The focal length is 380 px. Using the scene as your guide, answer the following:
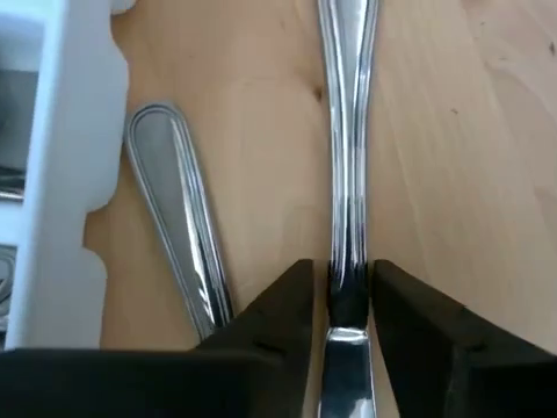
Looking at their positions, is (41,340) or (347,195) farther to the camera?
(347,195)

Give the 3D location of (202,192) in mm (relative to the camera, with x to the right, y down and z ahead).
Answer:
(-19, -4, 95)

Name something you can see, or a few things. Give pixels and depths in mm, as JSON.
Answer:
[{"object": "utensil handle", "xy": [345, 174], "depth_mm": 92}]

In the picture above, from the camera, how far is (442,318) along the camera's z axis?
0.066 m

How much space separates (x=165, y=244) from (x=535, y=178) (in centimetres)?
9.3

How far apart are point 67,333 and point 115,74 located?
2.23 inches

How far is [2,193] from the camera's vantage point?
0.088 metres

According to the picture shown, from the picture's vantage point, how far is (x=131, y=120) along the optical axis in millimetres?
96

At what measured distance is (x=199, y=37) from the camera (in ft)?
0.317

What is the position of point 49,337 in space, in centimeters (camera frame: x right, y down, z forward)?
(-4.2, 2.4, 7.0)

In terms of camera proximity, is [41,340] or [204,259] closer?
[41,340]

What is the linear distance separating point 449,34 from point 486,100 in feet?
0.063

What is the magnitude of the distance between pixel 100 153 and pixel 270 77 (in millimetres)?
45

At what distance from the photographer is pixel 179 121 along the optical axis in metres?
0.095

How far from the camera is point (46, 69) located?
67 millimetres

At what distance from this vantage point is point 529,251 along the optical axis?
87 mm

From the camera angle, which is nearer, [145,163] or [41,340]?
[41,340]

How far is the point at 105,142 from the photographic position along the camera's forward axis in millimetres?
85
